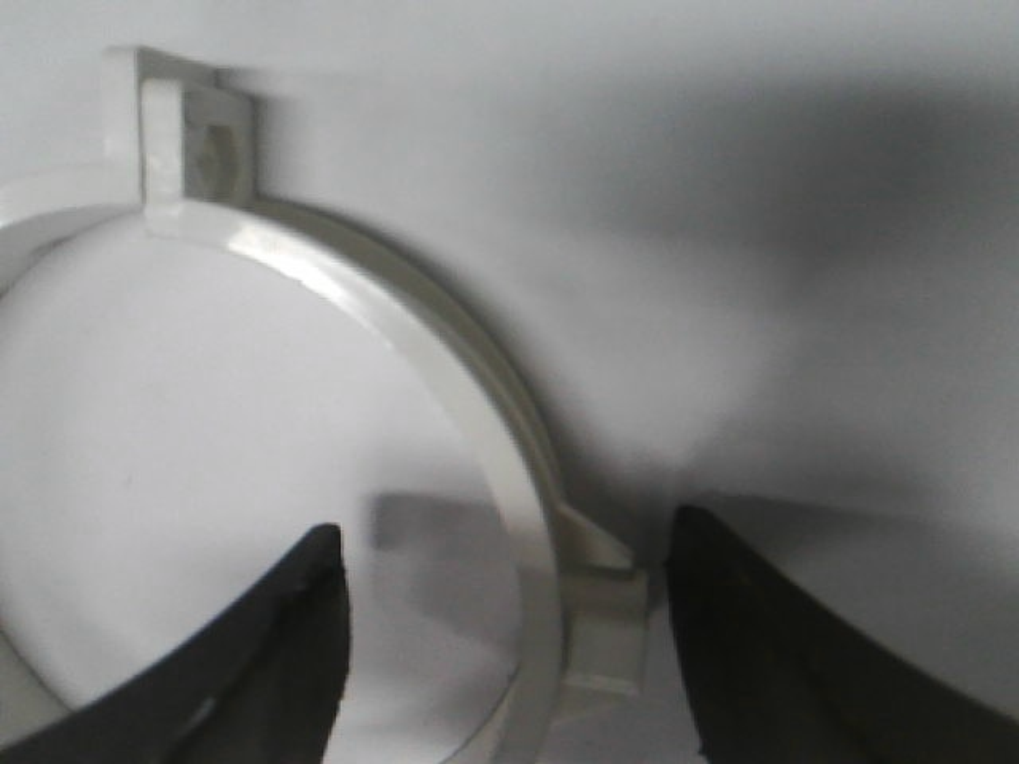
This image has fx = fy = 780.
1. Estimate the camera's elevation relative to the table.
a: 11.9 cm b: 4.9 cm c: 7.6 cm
a
